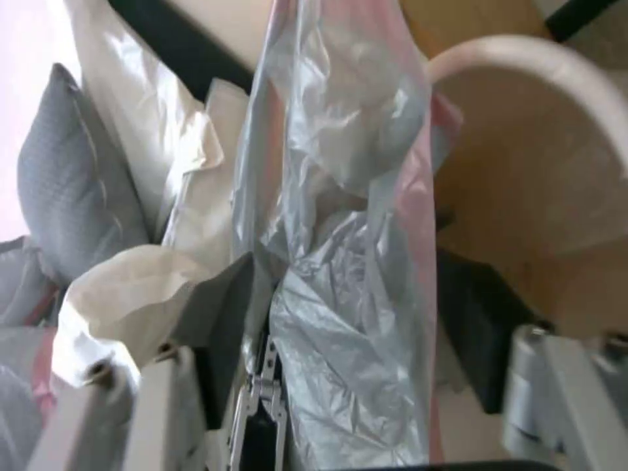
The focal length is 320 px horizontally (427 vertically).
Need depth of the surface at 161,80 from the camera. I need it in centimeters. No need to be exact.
Close to 67 centimeters.
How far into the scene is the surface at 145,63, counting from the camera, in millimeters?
Maybe 649 millimeters.
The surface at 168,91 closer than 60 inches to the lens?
Yep.
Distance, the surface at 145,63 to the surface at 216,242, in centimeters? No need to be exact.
Estimated: 32 centimeters.
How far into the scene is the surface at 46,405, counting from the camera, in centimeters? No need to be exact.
About 43 centimeters.
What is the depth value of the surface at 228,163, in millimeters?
667 millimeters from the camera.
